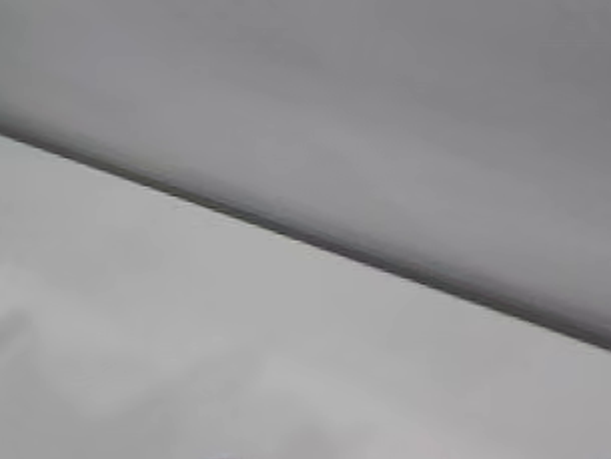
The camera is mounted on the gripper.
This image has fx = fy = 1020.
### If I'm looking through this camera, how far away is the point at (233, 259)?
The point at (233, 259) sits 37.0 cm from the camera.

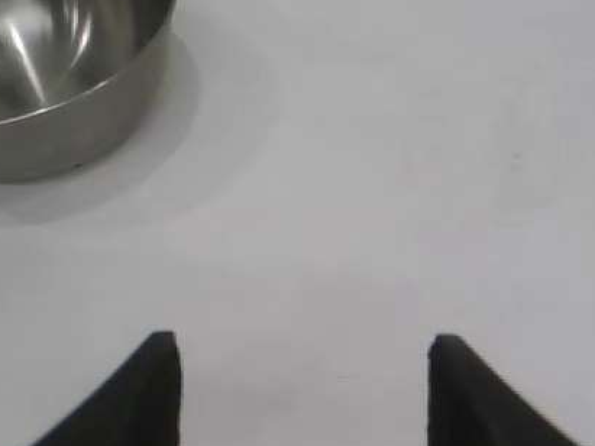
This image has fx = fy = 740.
### If I'm looking through this camera, how far away is the point at (375, 9)?
The point at (375, 9) sits 42.4 cm from the camera.

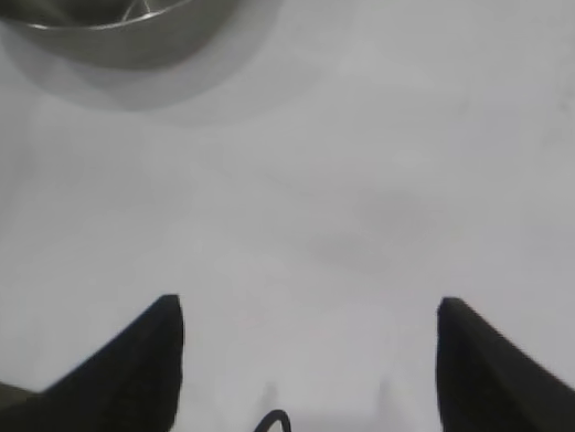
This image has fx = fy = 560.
### If I'm looking through this camera, how far away is the point at (501, 197)?
The point at (501, 197) sits 26.2 cm from the camera.

